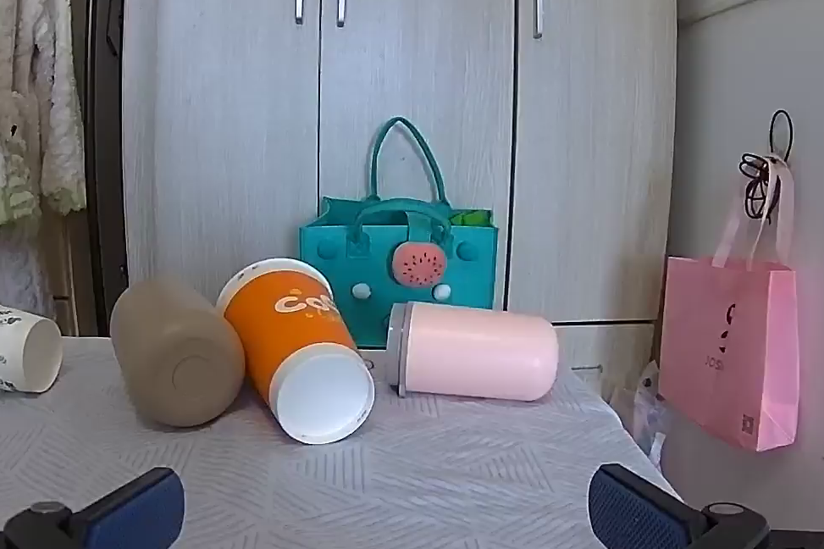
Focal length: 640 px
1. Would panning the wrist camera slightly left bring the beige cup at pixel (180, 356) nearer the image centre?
yes
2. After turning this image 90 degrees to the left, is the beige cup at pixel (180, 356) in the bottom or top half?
bottom
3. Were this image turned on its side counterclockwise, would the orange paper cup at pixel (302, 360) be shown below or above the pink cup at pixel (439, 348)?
below
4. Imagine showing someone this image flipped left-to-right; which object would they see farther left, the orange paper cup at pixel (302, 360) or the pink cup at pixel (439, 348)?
the pink cup
